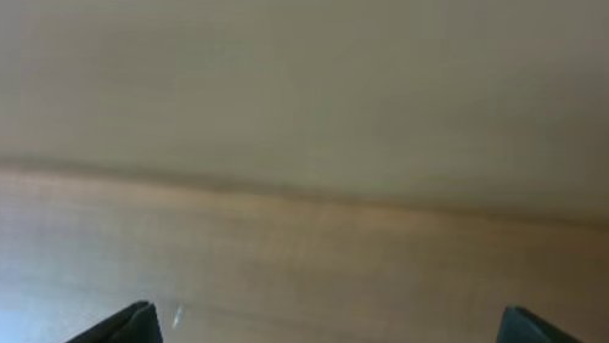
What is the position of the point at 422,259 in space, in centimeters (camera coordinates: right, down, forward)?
(9.1, 6.8, 29.8)

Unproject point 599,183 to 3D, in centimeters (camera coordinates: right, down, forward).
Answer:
(20.9, 0.8, 26.5)

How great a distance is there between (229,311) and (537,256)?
24.1 cm

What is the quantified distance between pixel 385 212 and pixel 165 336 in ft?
0.607

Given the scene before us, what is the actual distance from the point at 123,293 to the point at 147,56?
6.65 inches

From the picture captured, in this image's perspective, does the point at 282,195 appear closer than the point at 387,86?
No

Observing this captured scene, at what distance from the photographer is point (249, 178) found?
0.308 metres

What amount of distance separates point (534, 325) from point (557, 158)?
0.691ft

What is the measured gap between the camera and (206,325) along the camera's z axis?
272 mm

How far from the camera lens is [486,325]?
272 mm

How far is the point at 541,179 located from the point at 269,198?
0.673 feet

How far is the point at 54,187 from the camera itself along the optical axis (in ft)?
1.084

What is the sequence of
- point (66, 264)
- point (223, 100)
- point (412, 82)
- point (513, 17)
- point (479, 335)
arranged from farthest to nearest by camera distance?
point (66, 264) > point (479, 335) > point (223, 100) > point (412, 82) > point (513, 17)

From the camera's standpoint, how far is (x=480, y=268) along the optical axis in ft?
0.967

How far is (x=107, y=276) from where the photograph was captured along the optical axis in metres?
0.290

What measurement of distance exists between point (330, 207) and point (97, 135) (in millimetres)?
177

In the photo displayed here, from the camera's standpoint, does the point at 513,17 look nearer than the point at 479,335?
Yes

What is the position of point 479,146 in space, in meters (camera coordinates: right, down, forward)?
(0.112, -0.016, 0.246)

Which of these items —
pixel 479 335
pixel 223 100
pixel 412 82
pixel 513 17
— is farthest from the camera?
pixel 479 335

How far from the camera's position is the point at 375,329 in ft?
0.888

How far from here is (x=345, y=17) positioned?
179mm

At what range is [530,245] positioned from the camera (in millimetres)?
305

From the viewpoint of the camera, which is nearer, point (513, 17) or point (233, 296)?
point (513, 17)
